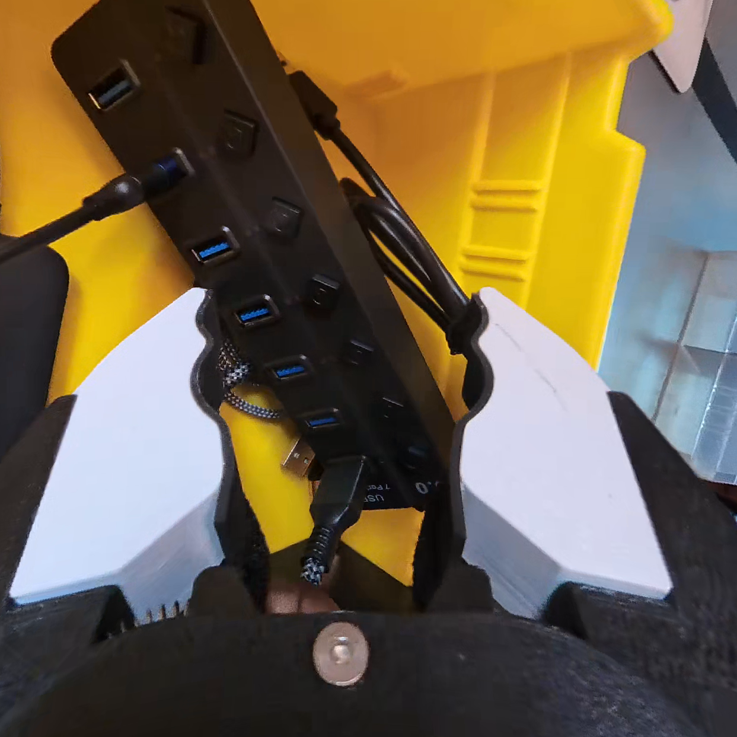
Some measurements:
(1) The point at column 424, row 601 vs the point at column 108, row 162: is the first one nearer the camera? Return JSON.
Solution: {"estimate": false}
(2) Of the point at column 366, row 397 and the point at column 606, row 435, which is a longer way from the camera? Return JSON.
Solution: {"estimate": "point at column 366, row 397"}
(3) How far does the camera sit from the point at column 122, row 49? [inches] Return JSON.
Solution: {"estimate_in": 3.9}
